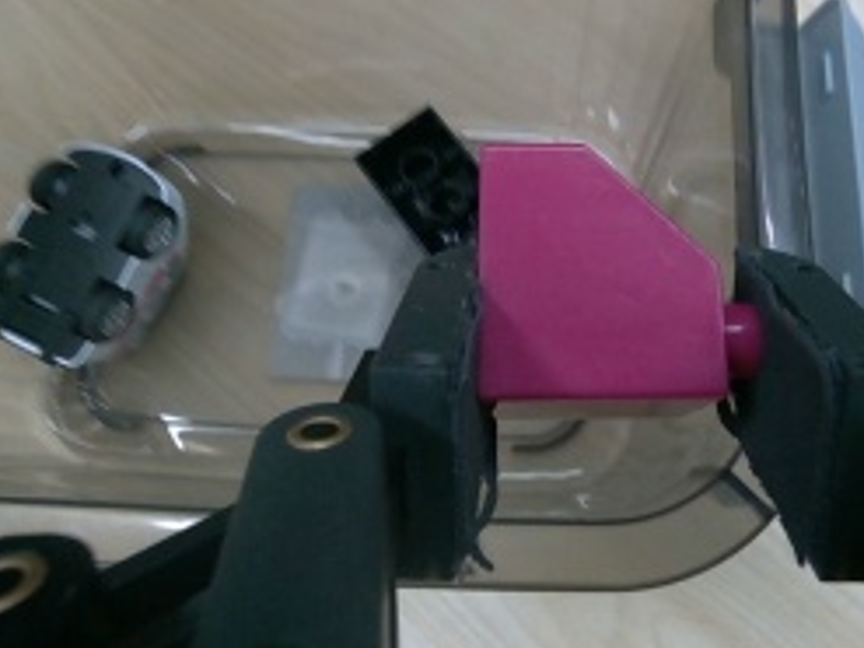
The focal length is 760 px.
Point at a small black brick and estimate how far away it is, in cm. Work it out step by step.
Position in the image: (418, 169)
Endpoints: (396, 209), (467, 152)
Size in pixels = sqrt((467 - 396)^2 + (209 - 152)^2) = 91 px
Actual size ≈ 3.1 cm
Depth = focal length * actual size / size in pixels = 760 * 3.1 / 91 = 25.9 cm
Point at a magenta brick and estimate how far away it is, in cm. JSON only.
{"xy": [596, 285], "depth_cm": 9.2}
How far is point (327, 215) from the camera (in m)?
0.273
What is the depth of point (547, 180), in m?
0.097
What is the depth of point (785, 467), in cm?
8.2
